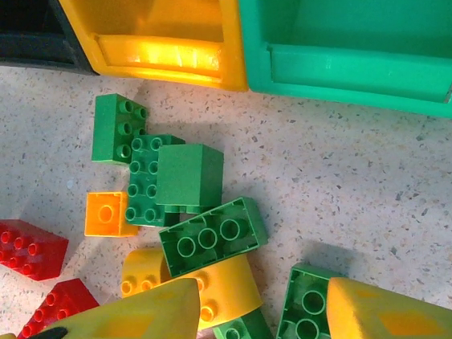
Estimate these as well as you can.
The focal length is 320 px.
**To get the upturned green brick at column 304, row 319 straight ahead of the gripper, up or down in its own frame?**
Down.

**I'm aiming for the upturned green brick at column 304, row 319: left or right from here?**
Right.

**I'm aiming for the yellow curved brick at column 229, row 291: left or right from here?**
Left.

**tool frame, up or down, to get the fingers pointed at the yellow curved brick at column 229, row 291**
Down.

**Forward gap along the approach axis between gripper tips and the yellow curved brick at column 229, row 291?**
5.9 centimeters.

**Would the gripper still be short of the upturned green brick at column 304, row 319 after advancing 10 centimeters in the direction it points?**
No.

